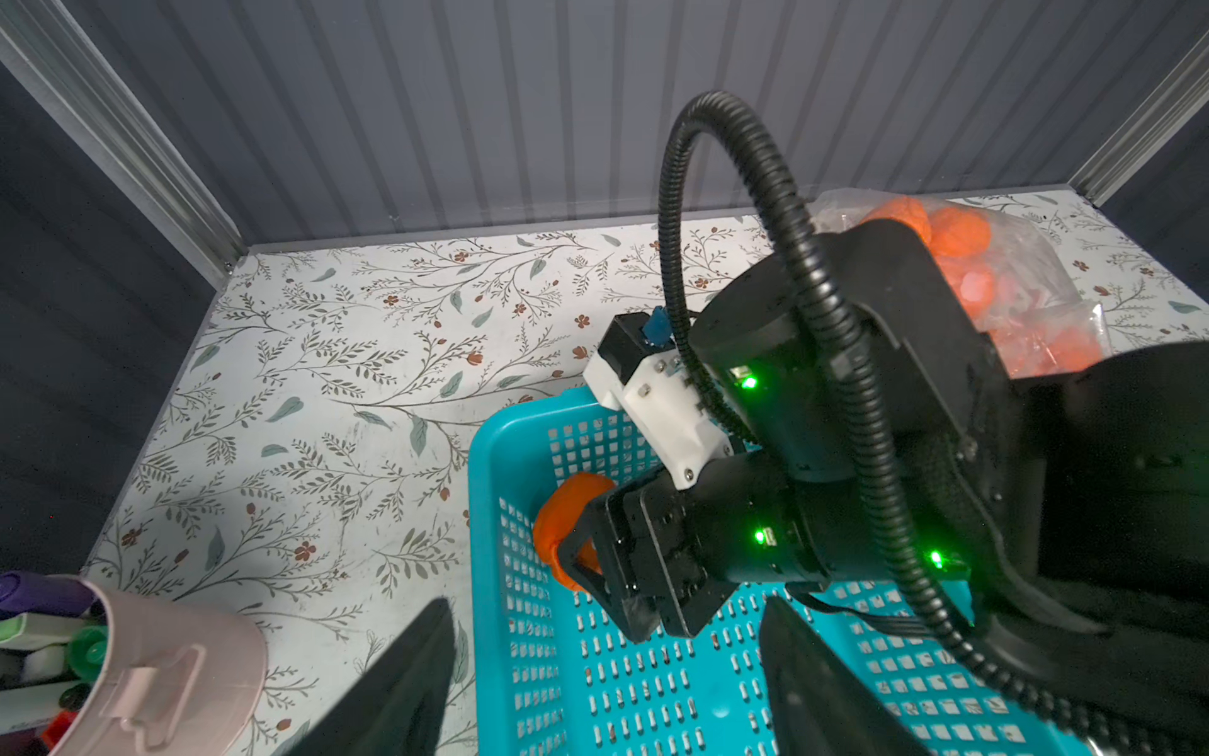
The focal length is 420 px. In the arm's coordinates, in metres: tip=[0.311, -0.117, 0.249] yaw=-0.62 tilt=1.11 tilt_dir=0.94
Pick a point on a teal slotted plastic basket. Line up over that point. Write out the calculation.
Teal slotted plastic basket: pixel (581, 691)
Spot straight below the gripper: (594, 681)
Error right in the picture ~ -0.009 m
Error up in the picture ~ -0.005 m
Picture right, in the arm's axes = (cos(yaw), sin(yaw)) = (cos(-0.62), sin(-0.62)) = (0.814, -0.581)
Picture up, in the arm's axes = (-sin(yaw), cos(yaw)) = (0.581, 0.814)
Move = error right * picture right + error up * picture up = -0.009 * (0.814, -0.581) + (-0.005) * (0.581, 0.814) = (-0.010, 0.001) m
New position = tip + move = (0.311, -0.117) + (-0.010, 0.001) = (0.301, -0.116) m
Length of the move = sqrt((-0.010)**2 + 0.001**2) = 0.010 m
Already lined up (within 0.02 m)? 0.010 < 0.02, so yes
